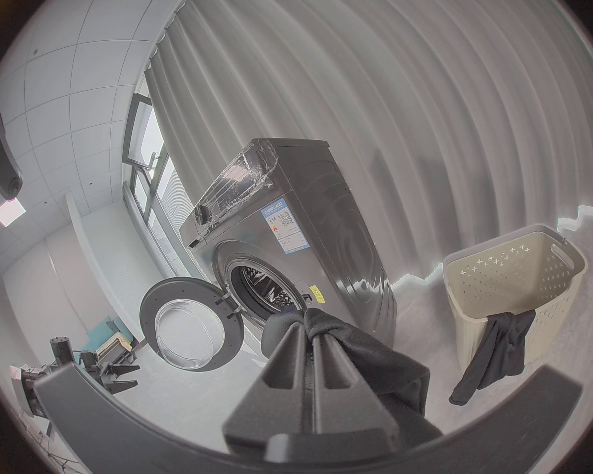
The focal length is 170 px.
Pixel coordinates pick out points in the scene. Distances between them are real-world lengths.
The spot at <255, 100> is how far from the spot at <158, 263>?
4.010m
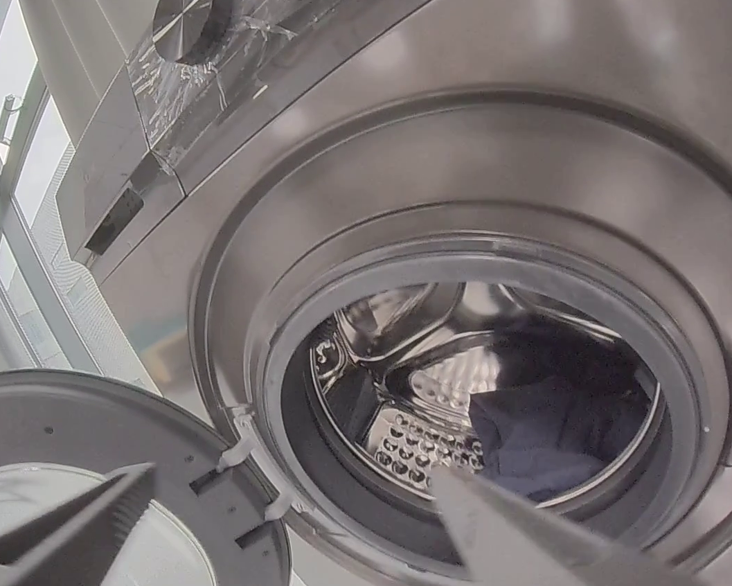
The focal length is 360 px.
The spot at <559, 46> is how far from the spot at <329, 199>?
0.132m
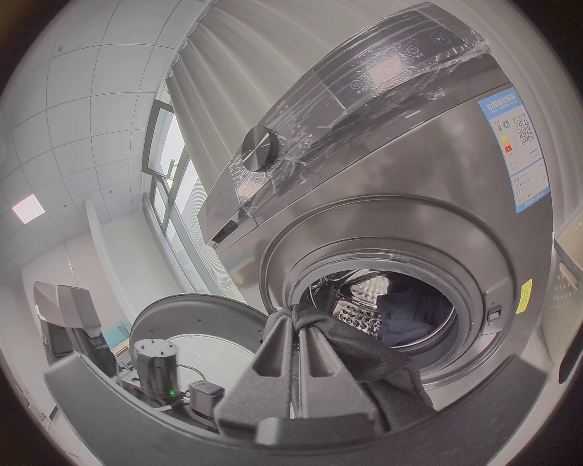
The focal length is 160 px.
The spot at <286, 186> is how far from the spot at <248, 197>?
0.068m
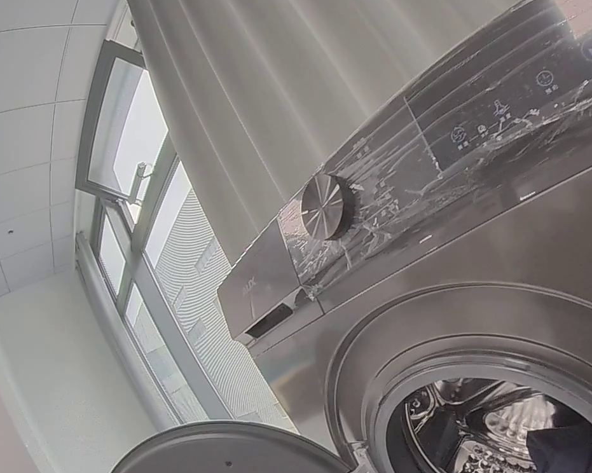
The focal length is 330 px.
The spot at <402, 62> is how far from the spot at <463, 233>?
0.723m
